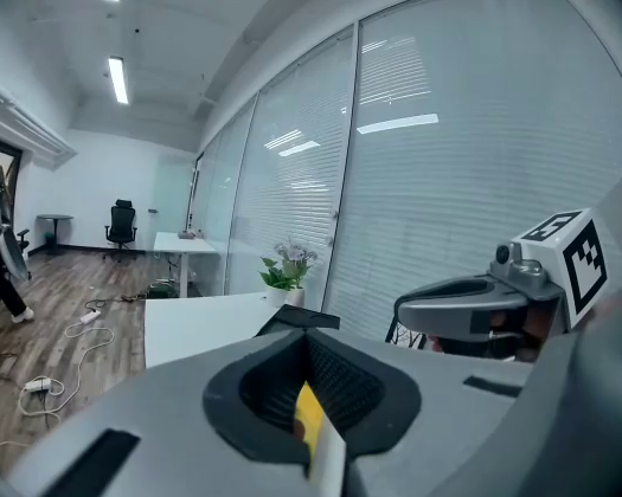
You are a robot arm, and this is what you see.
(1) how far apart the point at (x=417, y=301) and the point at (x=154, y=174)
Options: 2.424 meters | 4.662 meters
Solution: 4.662 meters
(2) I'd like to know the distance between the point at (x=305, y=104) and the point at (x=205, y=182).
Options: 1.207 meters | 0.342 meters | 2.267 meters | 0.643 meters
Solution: 2.267 meters
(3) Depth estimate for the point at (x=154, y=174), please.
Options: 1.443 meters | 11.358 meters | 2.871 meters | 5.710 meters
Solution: 2.871 meters
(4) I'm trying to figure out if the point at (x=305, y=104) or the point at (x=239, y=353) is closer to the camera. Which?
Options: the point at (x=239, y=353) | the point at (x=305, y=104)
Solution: the point at (x=239, y=353)
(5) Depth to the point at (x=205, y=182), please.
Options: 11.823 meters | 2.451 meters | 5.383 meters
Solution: 2.451 meters
